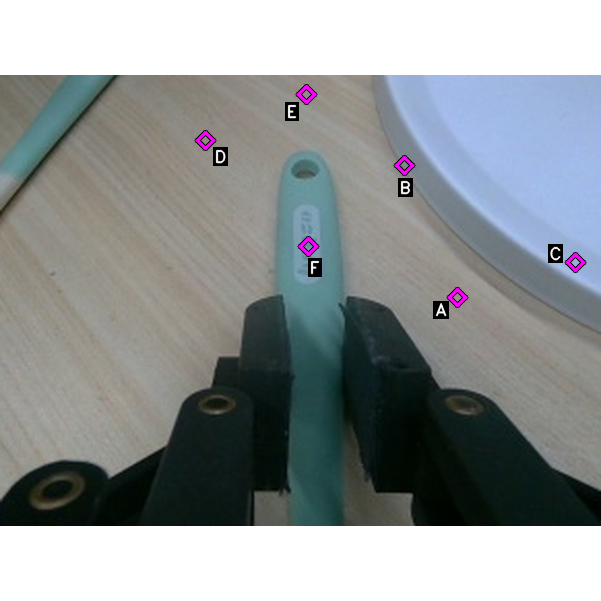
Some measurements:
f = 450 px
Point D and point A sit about 9.3 cm from each other.
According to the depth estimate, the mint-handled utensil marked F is 10.4 cm from the camera.
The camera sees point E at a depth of 15.5 cm.
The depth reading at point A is 12.2 cm.
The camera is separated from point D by 14.7 cm.
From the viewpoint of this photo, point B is 13.9 cm away.
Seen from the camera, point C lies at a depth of 11.4 cm.
